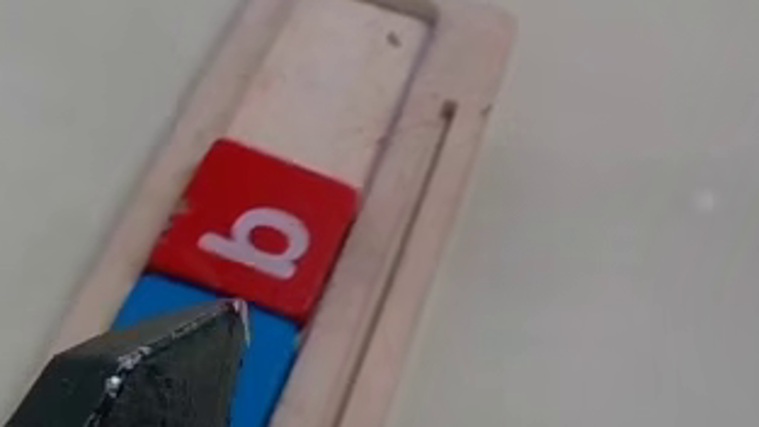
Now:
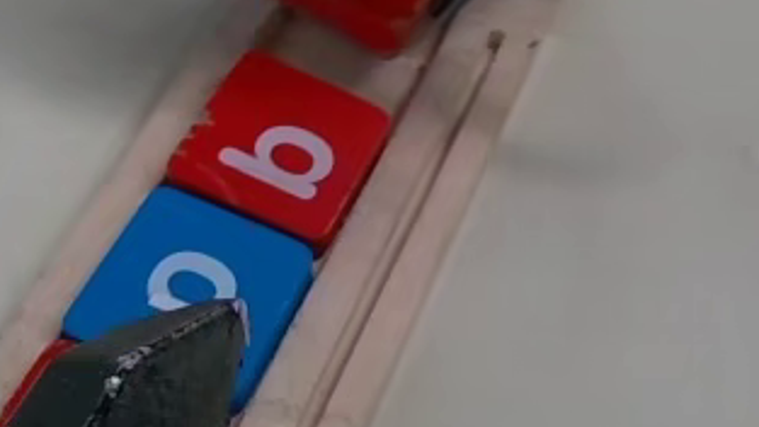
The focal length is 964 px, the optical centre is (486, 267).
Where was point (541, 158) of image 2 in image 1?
[501, 220]
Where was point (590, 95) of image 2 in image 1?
[541, 156]
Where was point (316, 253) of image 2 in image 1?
[299, 327]
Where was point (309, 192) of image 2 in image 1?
[288, 271]
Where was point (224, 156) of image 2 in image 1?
[204, 242]
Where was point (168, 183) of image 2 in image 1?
[152, 271]
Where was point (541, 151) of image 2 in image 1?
[501, 213]
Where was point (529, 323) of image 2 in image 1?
[503, 378]
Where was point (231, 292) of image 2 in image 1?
hidden
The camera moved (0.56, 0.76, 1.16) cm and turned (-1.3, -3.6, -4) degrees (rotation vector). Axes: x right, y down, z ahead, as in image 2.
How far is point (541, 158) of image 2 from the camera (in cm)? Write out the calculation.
In image 1: (501, 220)
Lens distortion: small
Corrected for the turn = (501, 220) rotated by (1.3, 3.6, 4) degrees = (566, 201)
Parallax in y = 201 - 158 = 43 px
Pixels from centre = 201 - 267 = -66 px
Depth = (focal length * move down - pixels from centre * move ahead) / parallax = (964 * 0.76 - (-66) * 1.16) / 43 = (732.64 - (-76.56)) / 43 = 809.2 / 43 = 18.8 cm
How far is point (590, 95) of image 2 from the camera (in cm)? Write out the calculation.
In image 1: (541, 156)
Lens distortion: small
Corrected for the turn = (541, 156) rotated by (1.3, 3.6, 4) degrees = (611, 139)
Parallax in y = 139 - 95 = 44 px
Pixels from centre = 139 - 267 = -128 px
Depth = (focal length * move down - pixels from centre * move ahead) / parallax = (964 * 0.76 - (-128) * 1.16) / 44 = (732.64 - (-148.48)) / 44 = 881.12 / 44 = 20.0 cm
